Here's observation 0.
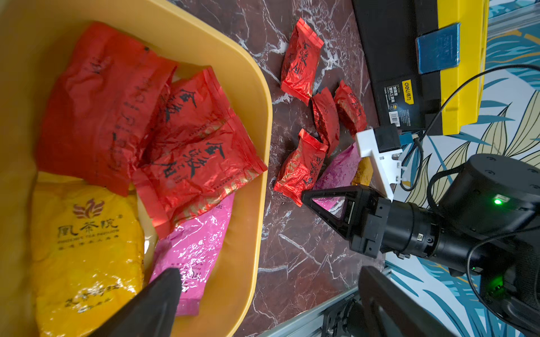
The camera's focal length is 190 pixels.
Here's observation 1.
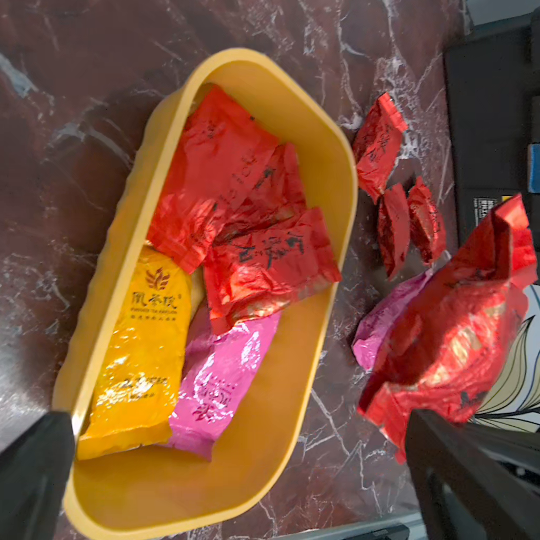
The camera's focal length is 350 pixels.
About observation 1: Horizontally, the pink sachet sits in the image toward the right.
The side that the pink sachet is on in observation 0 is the left.
